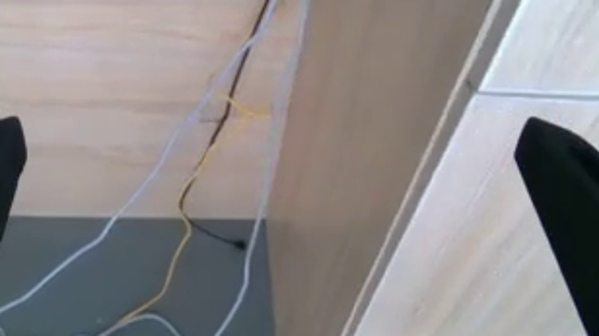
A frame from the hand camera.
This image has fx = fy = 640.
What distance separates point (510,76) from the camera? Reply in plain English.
The range from the camera to point (510,76) is 16.3 in.
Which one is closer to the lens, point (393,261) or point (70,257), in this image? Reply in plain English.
Comparing point (393,261) and point (70,257), the smaller distance from the camera belongs to point (393,261).
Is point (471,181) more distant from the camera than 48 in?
no
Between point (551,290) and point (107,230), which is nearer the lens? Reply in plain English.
Of point (107,230) and point (551,290), the one in front from the camera's view is point (551,290).
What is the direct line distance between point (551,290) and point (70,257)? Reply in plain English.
In the real scene, point (551,290) and point (70,257) are separated by 35.8 in, point to point.
